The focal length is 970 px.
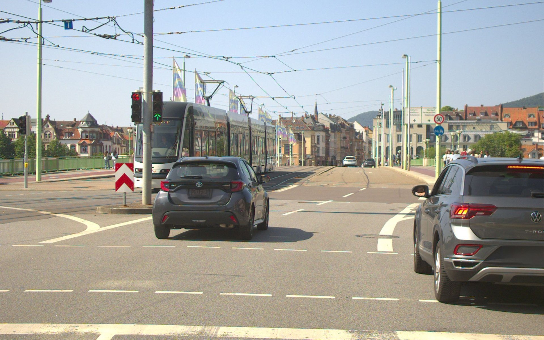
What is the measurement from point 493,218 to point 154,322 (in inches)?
134

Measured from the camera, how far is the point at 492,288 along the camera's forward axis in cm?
950

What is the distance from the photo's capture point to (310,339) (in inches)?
321

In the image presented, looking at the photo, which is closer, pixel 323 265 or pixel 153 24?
pixel 323 265

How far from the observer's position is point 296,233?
63.6 ft

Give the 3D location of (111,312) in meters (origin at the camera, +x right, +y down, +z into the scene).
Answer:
(-1.52, 1.40, 9.34)

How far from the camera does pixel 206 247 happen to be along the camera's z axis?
1561 cm

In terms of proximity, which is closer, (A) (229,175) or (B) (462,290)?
(B) (462,290)

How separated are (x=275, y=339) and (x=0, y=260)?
6788 millimetres

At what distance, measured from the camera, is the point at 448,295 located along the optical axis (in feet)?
33.2

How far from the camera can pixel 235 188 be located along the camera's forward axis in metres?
16.3

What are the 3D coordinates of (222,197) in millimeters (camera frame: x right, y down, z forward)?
(-801, 520, 16310)

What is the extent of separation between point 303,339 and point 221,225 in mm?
8243

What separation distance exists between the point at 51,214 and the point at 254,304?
1572 cm

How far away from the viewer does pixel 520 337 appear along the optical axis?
842cm

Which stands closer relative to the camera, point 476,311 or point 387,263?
point 476,311

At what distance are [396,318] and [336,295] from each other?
1489mm

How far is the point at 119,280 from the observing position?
38.2 ft

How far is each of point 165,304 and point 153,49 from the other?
55.9 ft

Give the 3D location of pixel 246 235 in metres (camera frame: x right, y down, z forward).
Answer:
(-0.39, 1.15, 16.41)

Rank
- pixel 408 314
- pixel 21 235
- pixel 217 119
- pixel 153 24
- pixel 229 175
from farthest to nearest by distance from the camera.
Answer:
1. pixel 217 119
2. pixel 153 24
3. pixel 21 235
4. pixel 229 175
5. pixel 408 314

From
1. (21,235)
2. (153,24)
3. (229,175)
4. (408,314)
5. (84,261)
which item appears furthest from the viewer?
(153,24)

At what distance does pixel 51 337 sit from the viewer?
813 centimetres
